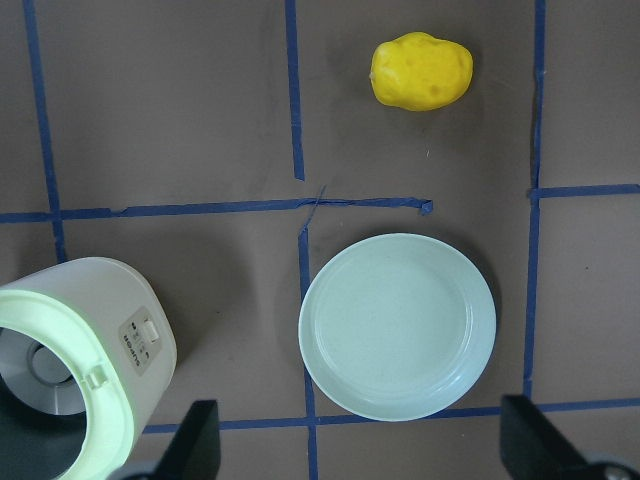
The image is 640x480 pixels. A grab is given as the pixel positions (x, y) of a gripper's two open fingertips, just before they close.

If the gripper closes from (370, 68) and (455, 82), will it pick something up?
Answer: No

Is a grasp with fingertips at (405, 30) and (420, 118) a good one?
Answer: Yes

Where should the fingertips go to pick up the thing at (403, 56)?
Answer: [[414, 122], [422, 24]]

